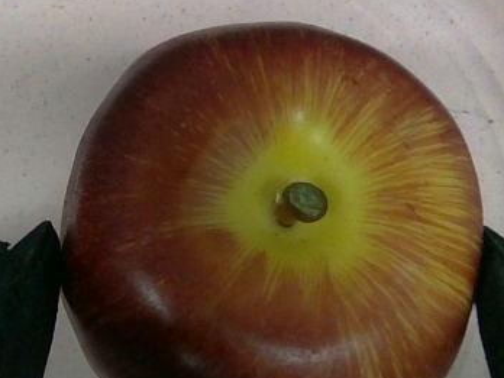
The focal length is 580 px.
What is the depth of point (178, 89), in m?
0.093
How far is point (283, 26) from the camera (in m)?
0.103
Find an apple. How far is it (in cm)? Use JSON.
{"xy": [271, 223], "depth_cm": 8.6}
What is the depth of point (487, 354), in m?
0.093
